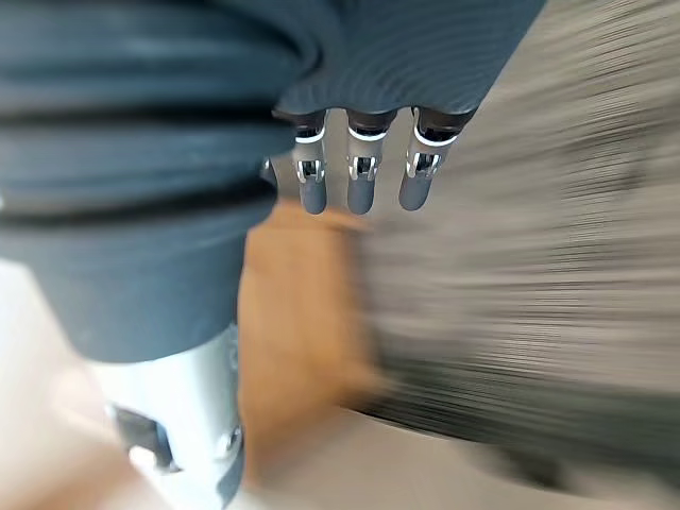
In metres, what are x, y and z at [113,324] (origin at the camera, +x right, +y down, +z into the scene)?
(-0.048, 0.012, 0.070)

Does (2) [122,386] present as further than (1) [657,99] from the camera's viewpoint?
No

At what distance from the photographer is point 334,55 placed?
6.5 cm

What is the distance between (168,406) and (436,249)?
0.633 meters

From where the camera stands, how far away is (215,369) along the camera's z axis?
0.294 ft

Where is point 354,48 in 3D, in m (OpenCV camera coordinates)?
(0.005, -0.044, 0.064)

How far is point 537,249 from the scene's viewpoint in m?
0.537

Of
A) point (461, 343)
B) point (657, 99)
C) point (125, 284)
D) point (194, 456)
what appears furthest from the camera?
point (461, 343)

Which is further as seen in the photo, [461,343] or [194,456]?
[461,343]

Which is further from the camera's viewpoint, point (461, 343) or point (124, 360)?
point (461, 343)

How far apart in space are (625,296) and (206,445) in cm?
58.9

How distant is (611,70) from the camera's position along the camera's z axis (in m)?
0.466

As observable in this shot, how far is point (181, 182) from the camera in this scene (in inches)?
2.26

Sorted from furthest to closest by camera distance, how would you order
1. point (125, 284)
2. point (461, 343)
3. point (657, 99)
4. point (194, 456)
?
point (461, 343), point (657, 99), point (194, 456), point (125, 284)

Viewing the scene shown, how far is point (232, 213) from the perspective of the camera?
6.4 cm

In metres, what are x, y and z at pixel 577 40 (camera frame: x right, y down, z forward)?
(0.384, -0.354, 0.493)

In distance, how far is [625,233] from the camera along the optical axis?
462 millimetres

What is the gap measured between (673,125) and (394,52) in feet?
1.945

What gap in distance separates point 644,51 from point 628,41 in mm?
27

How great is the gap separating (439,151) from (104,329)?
0.136 m

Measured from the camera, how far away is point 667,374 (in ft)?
1.407

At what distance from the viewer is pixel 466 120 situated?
0.117 m

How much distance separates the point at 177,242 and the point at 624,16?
70.5cm
